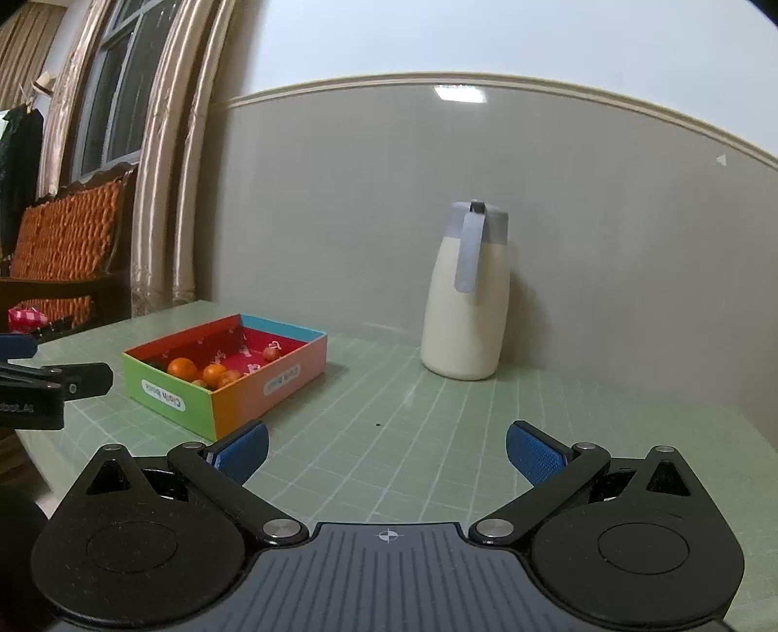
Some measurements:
Between saying the orange fruit near (182,367) is on the photo's right and saying it is on the photo's left, which is the mistake, the second or the first?
=> the first
If the white jug slid steadily rightward across the picture while the orange fruit near (182,367) stayed put, would their side-to-side gap shrink at first?
=> no
